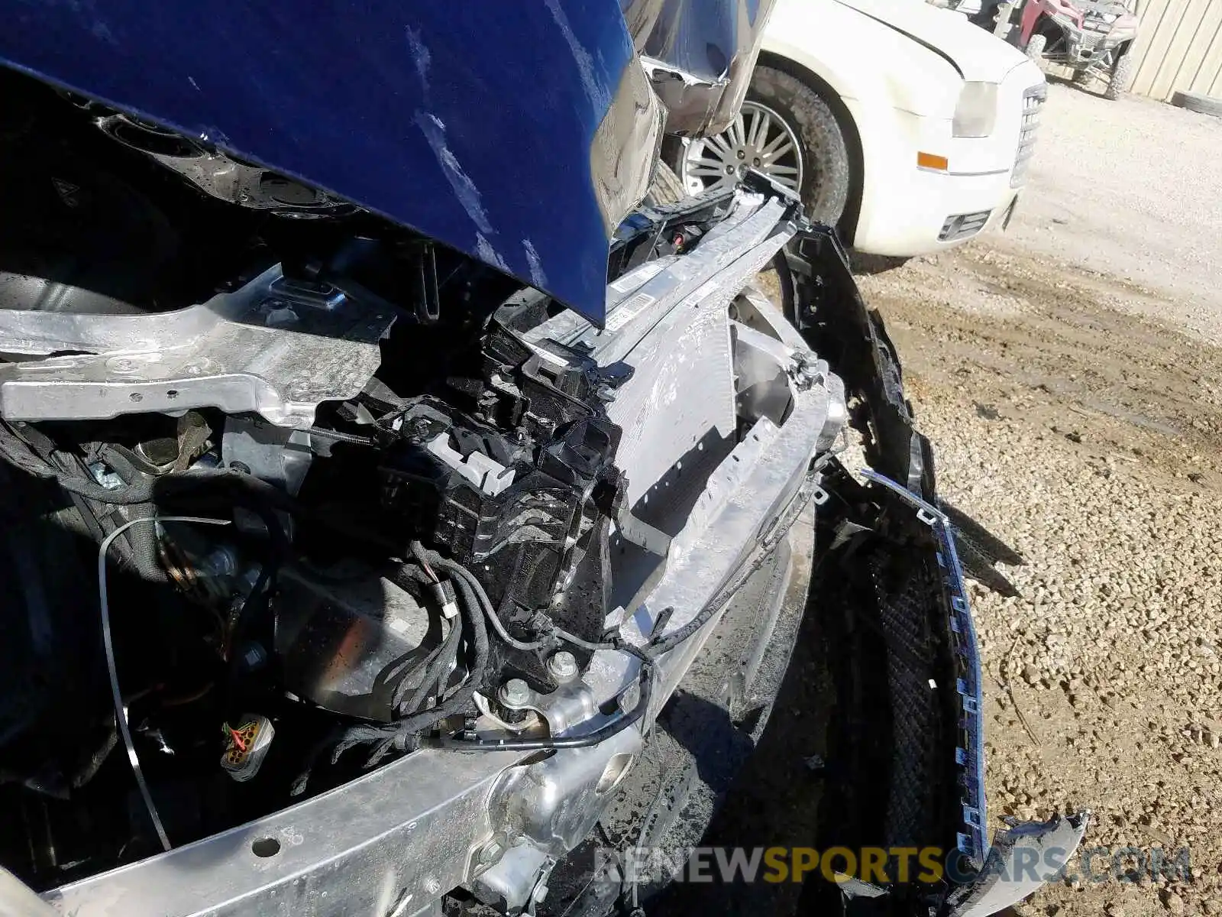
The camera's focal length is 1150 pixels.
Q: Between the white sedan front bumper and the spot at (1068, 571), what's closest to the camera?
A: the spot at (1068, 571)
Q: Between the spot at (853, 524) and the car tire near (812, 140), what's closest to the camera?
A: the spot at (853, 524)
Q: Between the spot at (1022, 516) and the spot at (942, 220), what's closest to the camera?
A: the spot at (1022, 516)
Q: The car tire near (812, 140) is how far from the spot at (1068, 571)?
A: about 1.94m
